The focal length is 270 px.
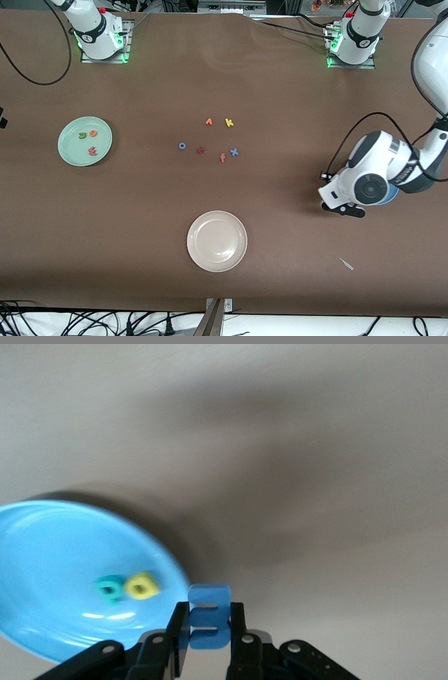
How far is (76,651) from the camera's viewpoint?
0.28m

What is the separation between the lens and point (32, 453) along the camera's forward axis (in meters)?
0.20

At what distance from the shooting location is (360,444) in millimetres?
183

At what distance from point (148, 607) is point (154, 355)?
0.682ft

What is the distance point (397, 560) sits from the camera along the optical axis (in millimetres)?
226

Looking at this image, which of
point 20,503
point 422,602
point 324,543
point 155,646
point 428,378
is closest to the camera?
point 155,646

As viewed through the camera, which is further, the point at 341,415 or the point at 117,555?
the point at 117,555

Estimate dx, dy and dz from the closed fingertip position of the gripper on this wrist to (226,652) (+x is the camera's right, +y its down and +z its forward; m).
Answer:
(0.011, 0.085, 0.124)

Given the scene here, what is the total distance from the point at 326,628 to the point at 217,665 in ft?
0.42

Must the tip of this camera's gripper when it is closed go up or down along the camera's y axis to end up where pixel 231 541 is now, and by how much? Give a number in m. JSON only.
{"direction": "up", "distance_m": 0.041}

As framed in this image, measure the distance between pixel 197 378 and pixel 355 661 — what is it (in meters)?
0.31

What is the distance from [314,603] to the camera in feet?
0.83

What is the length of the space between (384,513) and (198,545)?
14.8 cm

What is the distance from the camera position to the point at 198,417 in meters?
0.18

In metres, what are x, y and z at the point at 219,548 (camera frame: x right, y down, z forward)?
(-0.006, 0.028, 0.227)

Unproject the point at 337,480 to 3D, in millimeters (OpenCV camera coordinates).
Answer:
(80, -25, 195)

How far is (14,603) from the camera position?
0.25 meters

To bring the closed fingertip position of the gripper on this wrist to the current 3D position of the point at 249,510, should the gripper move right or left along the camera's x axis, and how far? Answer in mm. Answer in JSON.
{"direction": "right", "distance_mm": 28}

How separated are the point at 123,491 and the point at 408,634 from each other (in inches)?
11.77

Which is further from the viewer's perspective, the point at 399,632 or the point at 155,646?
the point at 399,632

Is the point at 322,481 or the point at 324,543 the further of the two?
the point at 324,543

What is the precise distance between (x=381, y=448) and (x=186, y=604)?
16.4 centimetres

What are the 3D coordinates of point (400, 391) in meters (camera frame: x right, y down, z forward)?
(0.109, -0.077, 0.167)

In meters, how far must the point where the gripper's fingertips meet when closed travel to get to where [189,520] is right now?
0.08

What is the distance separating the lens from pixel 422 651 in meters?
0.28

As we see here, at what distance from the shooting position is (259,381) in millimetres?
168

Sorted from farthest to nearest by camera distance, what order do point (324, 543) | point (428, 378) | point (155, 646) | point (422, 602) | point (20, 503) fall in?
point (422, 602), point (324, 543), point (20, 503), point (428, 378), point (155, 646)
